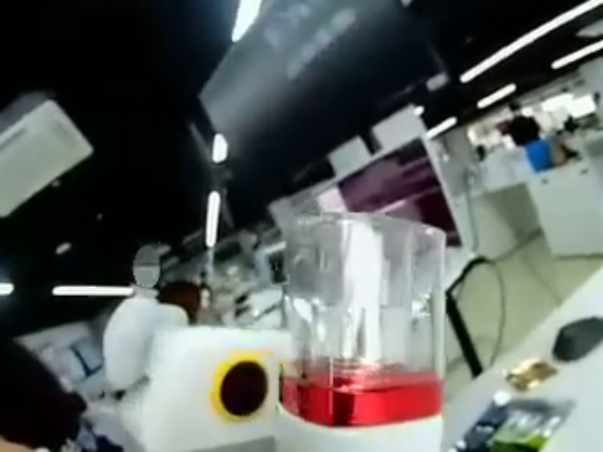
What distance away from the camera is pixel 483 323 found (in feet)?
7.481

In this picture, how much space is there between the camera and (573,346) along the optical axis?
39.5 cm

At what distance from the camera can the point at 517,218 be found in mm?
3253

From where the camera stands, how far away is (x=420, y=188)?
68.7 cm

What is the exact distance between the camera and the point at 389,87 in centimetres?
58.8

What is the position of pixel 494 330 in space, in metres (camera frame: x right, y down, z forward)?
(1.196, 0.615, 2.091)

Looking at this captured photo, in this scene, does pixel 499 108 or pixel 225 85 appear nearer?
pixel 225 85

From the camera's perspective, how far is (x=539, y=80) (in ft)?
12.921

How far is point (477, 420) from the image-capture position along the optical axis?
38.8cm

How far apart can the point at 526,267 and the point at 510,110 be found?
245.2cm

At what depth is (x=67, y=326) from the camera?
4.051 m

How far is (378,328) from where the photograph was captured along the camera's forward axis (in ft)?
0.245

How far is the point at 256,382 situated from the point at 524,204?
3.743 metres

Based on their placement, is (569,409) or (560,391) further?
(560,391)

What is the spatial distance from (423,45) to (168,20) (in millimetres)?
2201

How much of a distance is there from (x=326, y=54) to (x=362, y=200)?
12.60 inches

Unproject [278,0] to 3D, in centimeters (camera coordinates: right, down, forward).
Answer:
(-6.3, -46.1, 67.6)

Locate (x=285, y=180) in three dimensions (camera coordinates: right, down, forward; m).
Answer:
(-0.038, -0.103, 0.867)

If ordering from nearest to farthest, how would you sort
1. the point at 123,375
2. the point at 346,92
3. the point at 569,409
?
the point at 123,375
the point at 569,409
the point at 346,92

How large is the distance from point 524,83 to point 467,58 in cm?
79.4

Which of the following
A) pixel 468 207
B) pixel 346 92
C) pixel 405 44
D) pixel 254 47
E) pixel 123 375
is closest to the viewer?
pixel 123 375

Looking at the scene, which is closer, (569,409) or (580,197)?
(569,409)

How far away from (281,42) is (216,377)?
2.386ft
